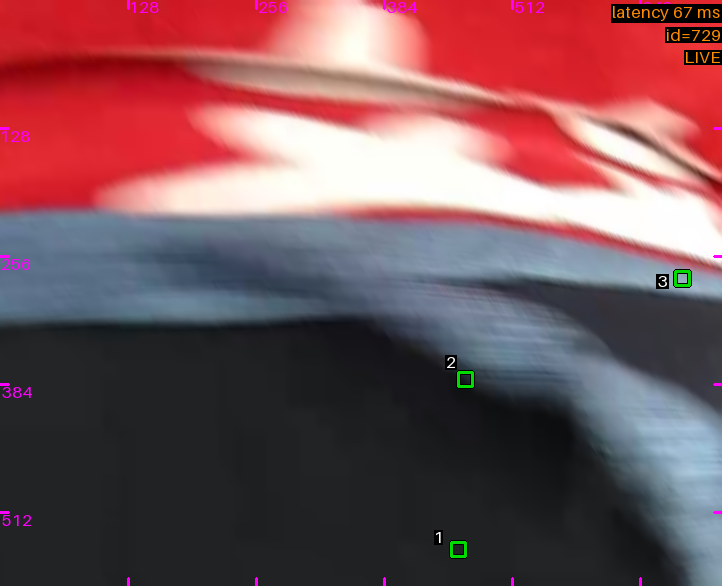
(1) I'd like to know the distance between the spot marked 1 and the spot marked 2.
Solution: Roughly 5.9 cm.
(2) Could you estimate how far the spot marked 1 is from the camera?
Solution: Looks like 18.1 cm.
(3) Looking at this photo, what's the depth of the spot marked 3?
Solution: About 32.2 cm from the camera.
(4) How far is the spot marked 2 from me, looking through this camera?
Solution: Maybe 21.3 cm.
